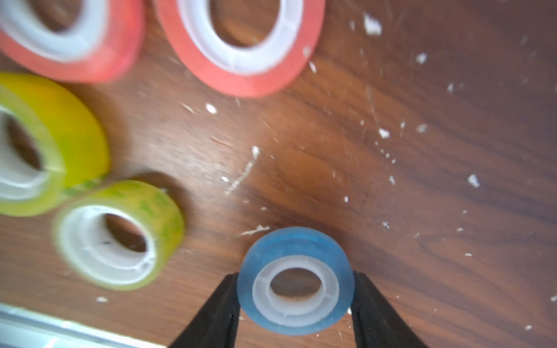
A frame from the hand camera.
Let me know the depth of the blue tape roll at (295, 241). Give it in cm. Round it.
9
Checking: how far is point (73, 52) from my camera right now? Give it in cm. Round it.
7
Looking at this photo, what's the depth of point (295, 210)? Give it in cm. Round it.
10
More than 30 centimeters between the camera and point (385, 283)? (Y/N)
N
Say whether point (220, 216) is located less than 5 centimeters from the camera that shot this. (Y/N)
N
